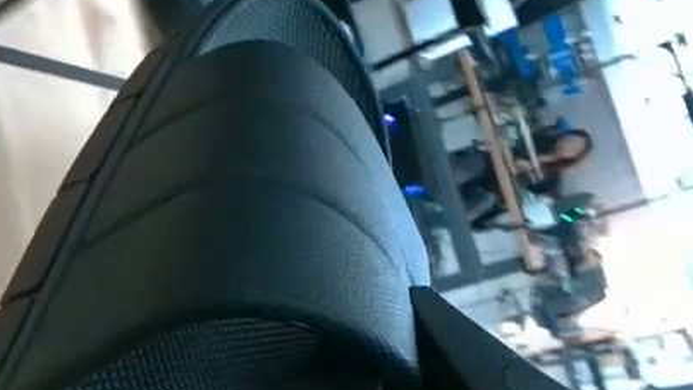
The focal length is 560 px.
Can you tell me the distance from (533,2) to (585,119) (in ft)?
3.05

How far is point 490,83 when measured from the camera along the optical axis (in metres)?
3.46

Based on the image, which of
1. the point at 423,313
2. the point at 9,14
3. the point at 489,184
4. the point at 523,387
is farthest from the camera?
the point at 489,184

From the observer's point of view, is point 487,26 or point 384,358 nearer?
point 384,358

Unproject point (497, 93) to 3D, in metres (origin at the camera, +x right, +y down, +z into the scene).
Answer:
(0.933, -0.622, 3.454)

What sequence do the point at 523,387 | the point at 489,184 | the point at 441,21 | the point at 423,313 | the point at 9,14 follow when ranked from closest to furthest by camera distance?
the point at 523,387 < the point at 423,313 < the point at 9,14 < the point at 489,184 < the point at 441,21

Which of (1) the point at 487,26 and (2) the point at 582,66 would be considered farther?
(2) the point at 582,66

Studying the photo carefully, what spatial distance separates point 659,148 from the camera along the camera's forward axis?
3.62 meters

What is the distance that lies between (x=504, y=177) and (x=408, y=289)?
3.07 meters

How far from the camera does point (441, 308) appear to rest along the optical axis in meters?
0.10

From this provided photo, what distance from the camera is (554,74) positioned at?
12.309 feet

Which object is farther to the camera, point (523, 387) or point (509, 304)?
point (509, 304)

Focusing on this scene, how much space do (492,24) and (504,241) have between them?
53.08 inches

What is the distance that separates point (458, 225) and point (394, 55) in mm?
1189

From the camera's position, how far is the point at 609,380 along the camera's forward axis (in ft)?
11.95

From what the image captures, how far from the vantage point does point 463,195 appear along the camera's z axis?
3.32m

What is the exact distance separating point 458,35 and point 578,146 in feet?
3.82

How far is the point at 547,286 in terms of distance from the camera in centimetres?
384.0

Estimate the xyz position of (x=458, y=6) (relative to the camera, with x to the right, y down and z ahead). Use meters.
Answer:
(0.655, -1.104, 3.298)

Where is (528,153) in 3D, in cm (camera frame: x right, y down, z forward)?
(113.8, -25.5, 348.1)

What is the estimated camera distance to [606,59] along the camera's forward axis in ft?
12.19

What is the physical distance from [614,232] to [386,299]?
4034 mm

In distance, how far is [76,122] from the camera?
1.324ft
